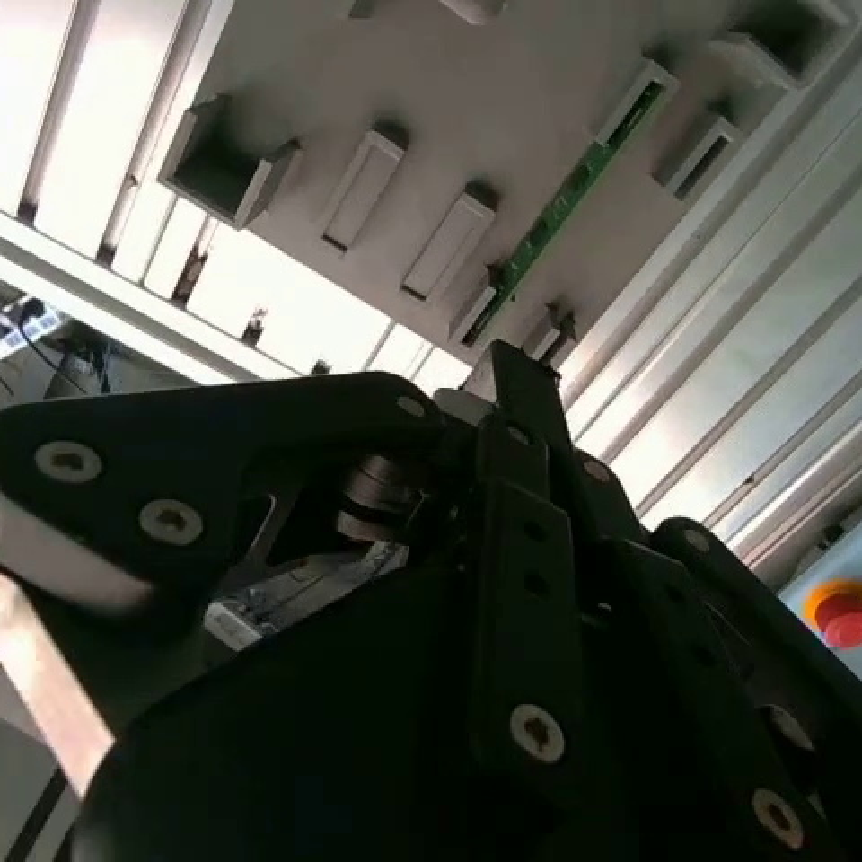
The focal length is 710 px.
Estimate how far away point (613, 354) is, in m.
0.369
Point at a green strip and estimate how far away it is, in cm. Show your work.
Location: (600, 153)
Edge pixels: (463, 339), (655, 82)
Apparent size = sqrt((655 - 463)**2 + (339 - 82)**2) = 321 px
Real size ~ 13.4 cm
Distance = focal length * real size / apparent size = 710 * 13.4 / 321 = 29.6 cm
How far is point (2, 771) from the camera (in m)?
1.383
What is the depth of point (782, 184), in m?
0.319
